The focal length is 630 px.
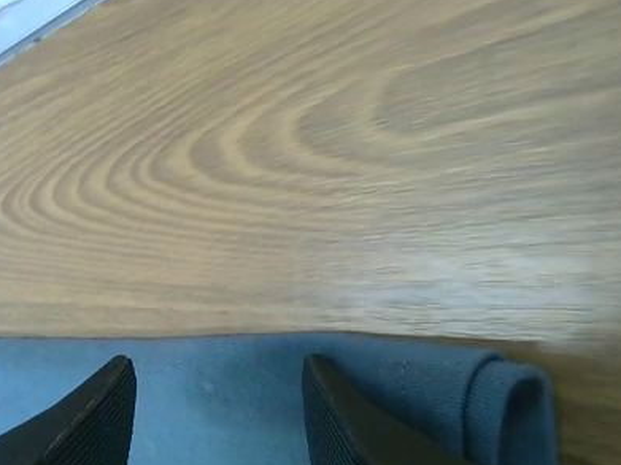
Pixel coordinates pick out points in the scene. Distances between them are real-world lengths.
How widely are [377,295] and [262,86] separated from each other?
0.207ft

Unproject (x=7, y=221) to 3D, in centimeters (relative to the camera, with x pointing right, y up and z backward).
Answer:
(-13.5, 0.5, -26.8)

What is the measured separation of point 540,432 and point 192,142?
0.120m

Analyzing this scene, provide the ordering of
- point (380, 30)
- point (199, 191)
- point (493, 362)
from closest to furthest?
point (493, 362) < point (380, 30) < point (199, 191)

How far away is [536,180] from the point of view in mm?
120

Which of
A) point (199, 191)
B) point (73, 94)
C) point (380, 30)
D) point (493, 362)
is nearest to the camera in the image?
point (493, 362)

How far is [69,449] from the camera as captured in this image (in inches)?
3.51

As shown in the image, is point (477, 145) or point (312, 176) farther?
point (312, 176)

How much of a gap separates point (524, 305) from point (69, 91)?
182mm

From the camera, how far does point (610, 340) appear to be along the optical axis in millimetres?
111

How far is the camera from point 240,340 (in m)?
0.170

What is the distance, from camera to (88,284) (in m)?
0.223

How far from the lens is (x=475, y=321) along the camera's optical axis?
0.417 ft

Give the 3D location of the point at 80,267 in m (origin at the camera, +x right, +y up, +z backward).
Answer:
(-0.086, -0.013, -0.227)

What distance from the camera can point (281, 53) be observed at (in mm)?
161

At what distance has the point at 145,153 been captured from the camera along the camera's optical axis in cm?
19.9

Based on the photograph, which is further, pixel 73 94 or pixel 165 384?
pixel 73 94

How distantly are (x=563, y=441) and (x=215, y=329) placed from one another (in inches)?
3.78

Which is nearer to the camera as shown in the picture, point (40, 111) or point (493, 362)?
point (493, 362)

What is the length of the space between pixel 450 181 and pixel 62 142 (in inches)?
6.38

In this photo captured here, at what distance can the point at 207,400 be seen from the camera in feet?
0.585

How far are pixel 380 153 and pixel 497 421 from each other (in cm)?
6.1

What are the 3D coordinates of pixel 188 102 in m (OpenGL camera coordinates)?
(-0.036, 0.038, -0.185)
